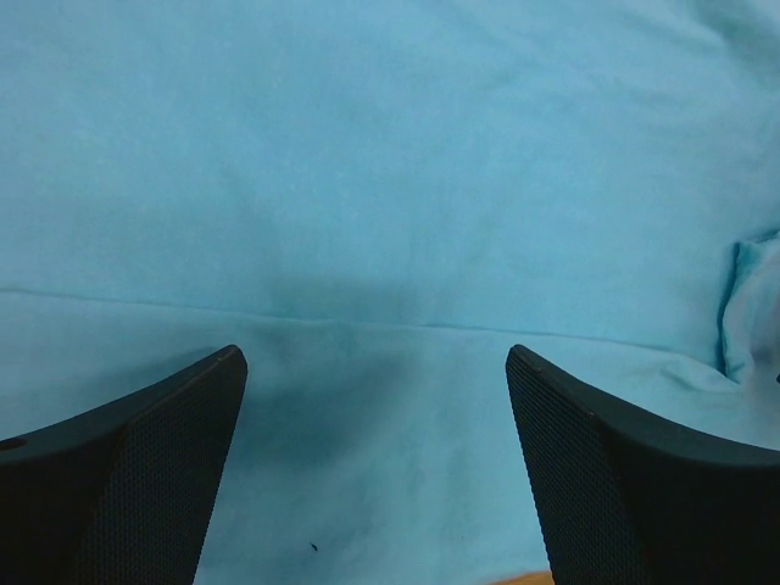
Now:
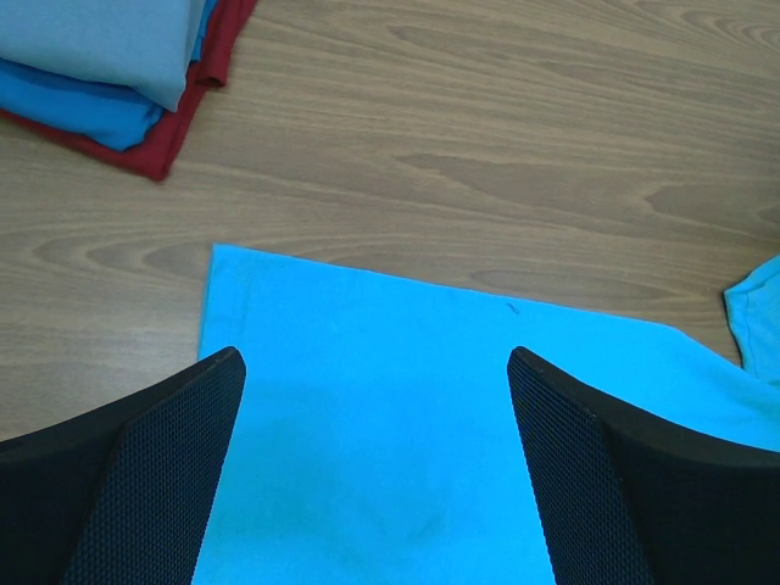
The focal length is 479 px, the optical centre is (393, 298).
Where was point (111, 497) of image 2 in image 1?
on the gripper
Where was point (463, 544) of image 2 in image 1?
[260, 196]
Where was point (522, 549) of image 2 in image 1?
[361, 218]
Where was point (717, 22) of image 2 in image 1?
out of view
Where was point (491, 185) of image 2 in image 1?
out of view
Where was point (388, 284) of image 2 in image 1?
out of view
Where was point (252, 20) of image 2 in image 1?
out of view
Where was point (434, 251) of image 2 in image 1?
out of view
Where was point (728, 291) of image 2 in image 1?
out of view
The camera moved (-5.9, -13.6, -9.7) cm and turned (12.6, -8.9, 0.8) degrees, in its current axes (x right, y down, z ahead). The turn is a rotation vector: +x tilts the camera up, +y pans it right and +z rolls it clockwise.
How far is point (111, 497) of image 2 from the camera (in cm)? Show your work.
In image 1: it moves with the camera, so can't triangulate
Depth ≈ 8.1 cm
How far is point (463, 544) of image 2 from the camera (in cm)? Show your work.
In image 1: (260, 196)
Lens distortion: small
Without the rotation = (260, 196) rotated by (-12.6, 8.9, -0.8) degrees = (339, 306)
Disparity in y = 306 − 544 = -238 px
Pixels from centre = 306 − 298 = 8 px
Depth = (focal length × move down − pixels from centre × move ahead) / disparity = (479 × (-13.6) − 8 × (-9.7)) / (-238) = (-6514.4 − (-77.6)) / (-238) = -6436.8 / (-238) = 27.0 cm
